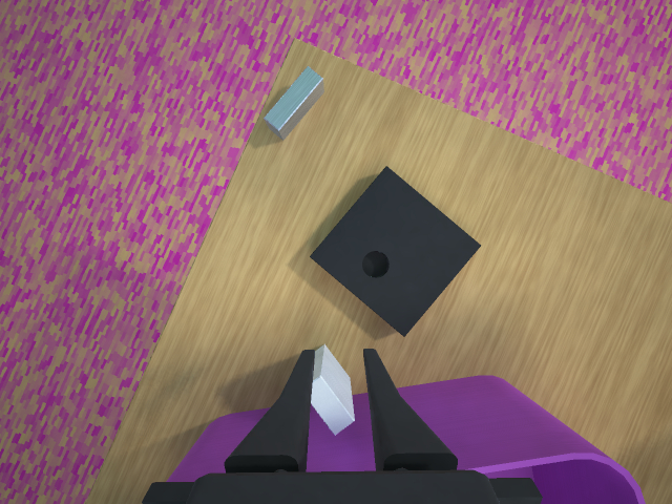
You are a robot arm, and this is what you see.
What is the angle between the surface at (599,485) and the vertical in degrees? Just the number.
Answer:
0
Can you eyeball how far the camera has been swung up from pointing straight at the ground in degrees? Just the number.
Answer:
1
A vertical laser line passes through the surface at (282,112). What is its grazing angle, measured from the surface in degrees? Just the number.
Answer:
89
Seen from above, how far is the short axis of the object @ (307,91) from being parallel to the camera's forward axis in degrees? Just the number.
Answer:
50
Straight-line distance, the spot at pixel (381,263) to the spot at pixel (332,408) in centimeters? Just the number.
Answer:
12.5
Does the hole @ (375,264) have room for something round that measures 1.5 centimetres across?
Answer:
yes
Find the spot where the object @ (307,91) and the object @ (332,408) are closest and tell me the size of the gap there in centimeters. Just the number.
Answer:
19.6
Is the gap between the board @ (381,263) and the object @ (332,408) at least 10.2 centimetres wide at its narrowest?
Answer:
no
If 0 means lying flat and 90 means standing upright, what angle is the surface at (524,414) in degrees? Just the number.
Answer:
90
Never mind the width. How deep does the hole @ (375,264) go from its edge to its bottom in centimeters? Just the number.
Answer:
1.0
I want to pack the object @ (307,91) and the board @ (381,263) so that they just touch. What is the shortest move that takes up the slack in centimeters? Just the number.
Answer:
9.1
